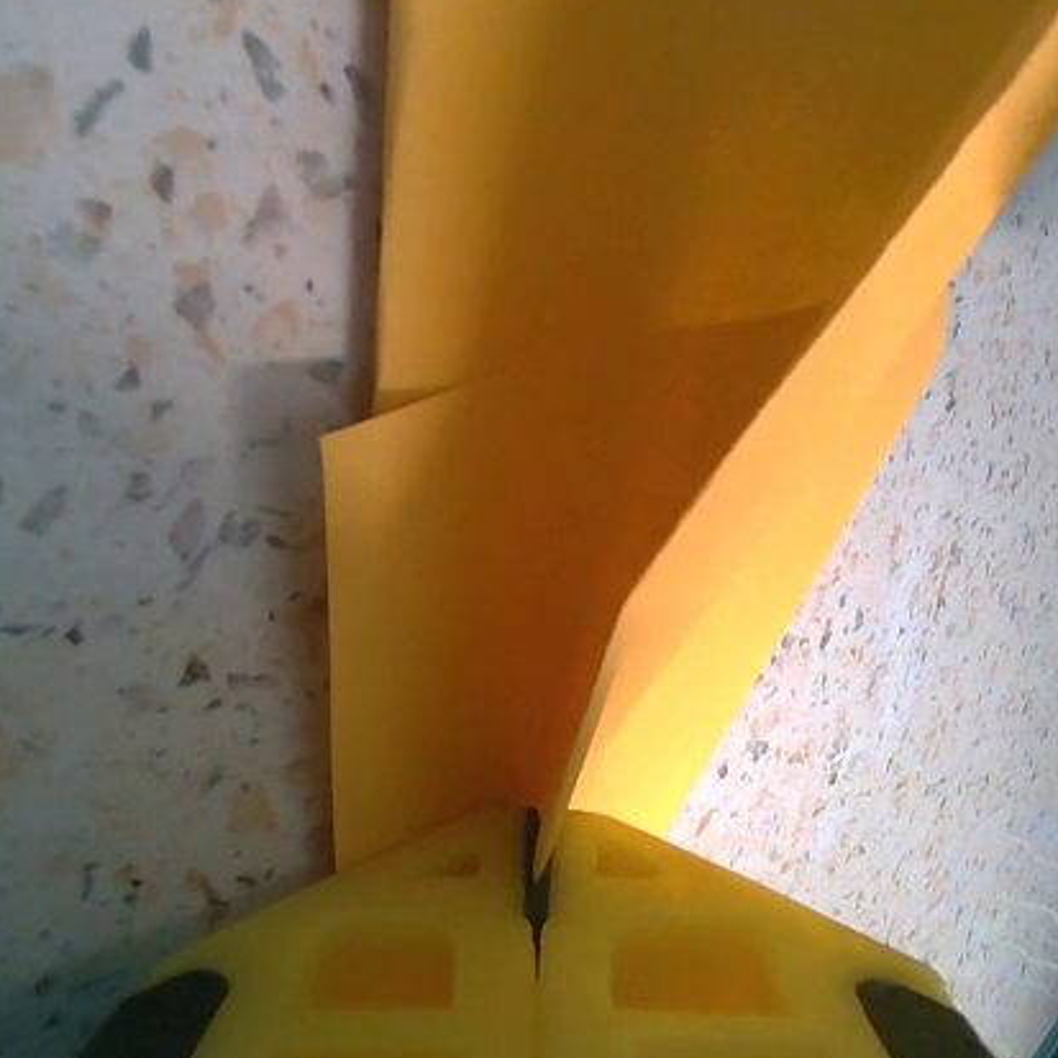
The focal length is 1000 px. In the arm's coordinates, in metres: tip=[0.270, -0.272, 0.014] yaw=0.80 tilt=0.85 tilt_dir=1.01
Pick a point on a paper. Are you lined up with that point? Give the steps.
Paper: at (710, 131)
Going straight down, the gripper lands at: (508, 849)
Gap right in the image ≈ 0.018 m
Gap up in the image ≈ 0.065 m
Image right, in the arm's axes = (cos(yaw), sin(yaw)) = (cos(0.80), sin(0.80)) = (0.697, 0.717)
Image up, in the arm's axes = (-sin(yaw), cos(yaw)) = (-0.717, 0.697)
Move = gap right · image right + gap up · image up = 0.018 · (0.697, 0.717) + 0.065 · (-0.717, 0.697) = (-0.034, 0.058) m
New position = tip + move = (0.270, -0.272) + (-0.034, 0.058) = (0.236, -0.214) m
Length of the move = √((-0.034)² + 0.058²) = 0.067 m
Lined up (within 0.02 m)? 0.067 ≥ 0.02, so no
